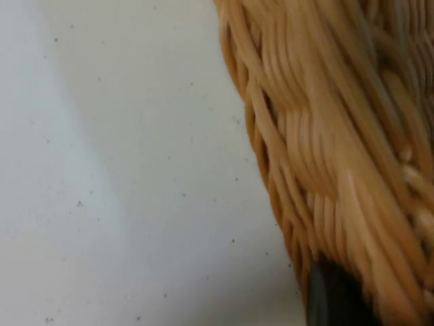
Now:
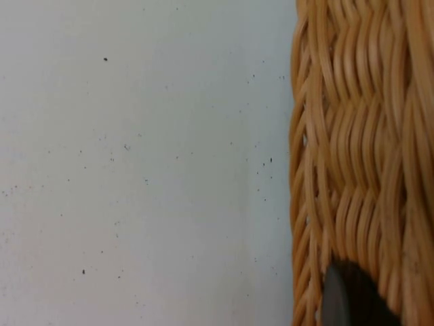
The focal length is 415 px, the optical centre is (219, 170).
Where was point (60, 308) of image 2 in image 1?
out of view
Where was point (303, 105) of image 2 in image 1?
moved
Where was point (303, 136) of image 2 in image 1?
moved
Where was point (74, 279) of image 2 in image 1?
out of view
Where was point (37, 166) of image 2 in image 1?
out of view
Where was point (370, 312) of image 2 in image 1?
on the gripper
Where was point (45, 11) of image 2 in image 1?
out of view
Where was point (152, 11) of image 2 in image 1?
[34, 36]
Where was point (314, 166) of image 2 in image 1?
moved
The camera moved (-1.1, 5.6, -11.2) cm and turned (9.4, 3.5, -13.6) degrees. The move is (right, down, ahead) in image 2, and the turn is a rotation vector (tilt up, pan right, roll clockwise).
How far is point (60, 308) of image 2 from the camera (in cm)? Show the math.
Match in image 1: out of view, so can't triangulate
Depth ≈ 20.0 cm
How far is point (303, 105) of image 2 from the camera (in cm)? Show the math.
Match in image 1: it moved, so can't triangulate
Depth ≈ 13.9 cm
